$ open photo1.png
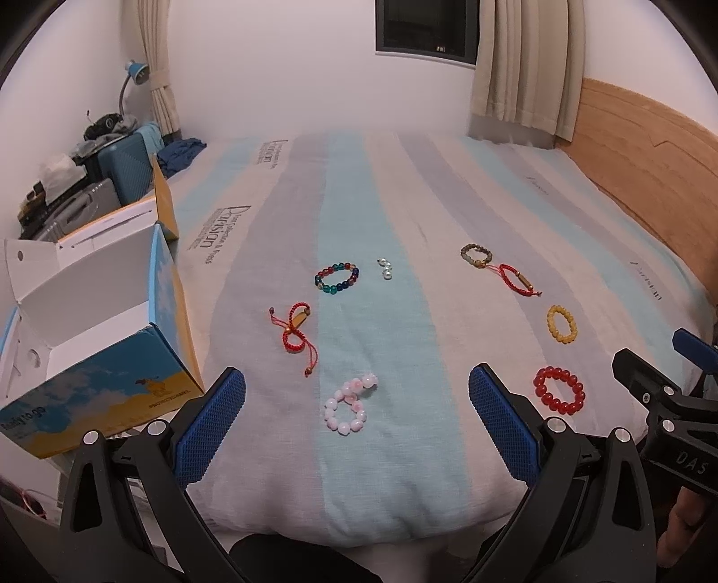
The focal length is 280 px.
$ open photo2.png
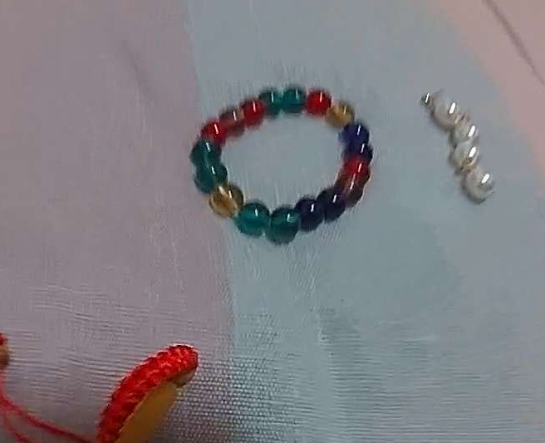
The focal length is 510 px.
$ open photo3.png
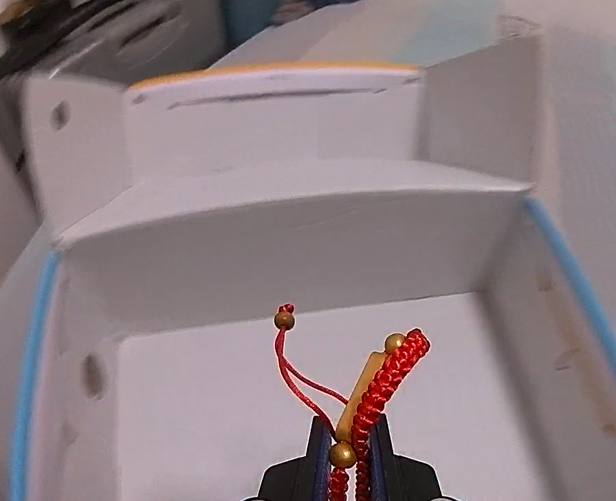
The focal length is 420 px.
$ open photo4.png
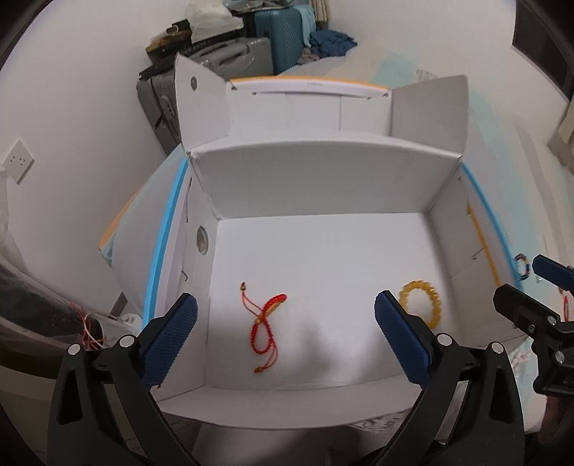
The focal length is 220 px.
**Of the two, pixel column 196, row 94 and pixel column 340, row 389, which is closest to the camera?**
pixel column 340, row 389

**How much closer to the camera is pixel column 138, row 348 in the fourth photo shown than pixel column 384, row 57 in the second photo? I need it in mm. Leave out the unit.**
159

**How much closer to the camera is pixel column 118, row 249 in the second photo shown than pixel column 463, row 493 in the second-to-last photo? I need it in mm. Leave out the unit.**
99

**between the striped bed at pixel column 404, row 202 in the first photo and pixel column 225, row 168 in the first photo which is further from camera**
pixel column 225, row 168 in the first photo

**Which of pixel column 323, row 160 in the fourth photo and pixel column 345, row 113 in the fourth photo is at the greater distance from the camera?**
pixel column 345, row 113 in the fourth photo

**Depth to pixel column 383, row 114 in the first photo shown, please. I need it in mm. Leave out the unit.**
1072

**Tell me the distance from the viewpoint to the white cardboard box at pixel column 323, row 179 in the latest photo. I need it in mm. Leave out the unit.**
246

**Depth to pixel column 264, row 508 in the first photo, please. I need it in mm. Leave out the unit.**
186

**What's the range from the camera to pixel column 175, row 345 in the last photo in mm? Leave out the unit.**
80

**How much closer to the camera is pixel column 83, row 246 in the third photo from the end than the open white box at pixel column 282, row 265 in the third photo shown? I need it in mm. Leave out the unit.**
163

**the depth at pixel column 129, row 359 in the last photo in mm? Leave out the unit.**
52

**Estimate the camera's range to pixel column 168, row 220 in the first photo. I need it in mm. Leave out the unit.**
408

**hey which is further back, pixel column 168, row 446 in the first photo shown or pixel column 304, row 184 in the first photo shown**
pixel column 304, row 184 in the first photo shown

